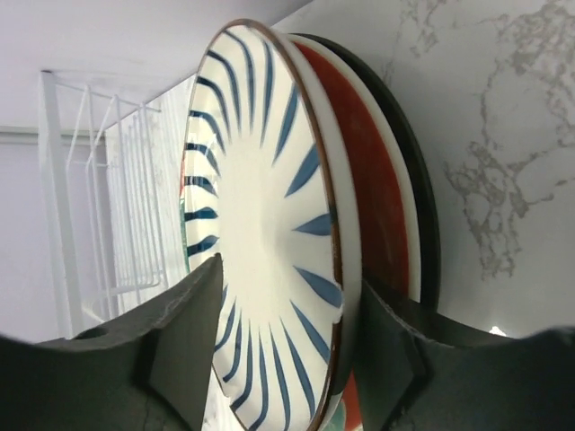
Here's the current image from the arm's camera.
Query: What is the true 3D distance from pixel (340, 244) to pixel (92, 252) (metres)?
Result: 0.787 metres
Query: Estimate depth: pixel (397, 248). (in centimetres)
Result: Roughly 11.4 centimetres.
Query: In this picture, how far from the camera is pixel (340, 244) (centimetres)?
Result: Approximately 10.0 centimetres.
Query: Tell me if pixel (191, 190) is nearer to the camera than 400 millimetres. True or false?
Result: true
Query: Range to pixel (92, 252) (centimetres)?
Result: It's roughly 75.4 centimetres from the lens.
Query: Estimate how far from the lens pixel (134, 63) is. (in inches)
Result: I'd say 11.8 inches.
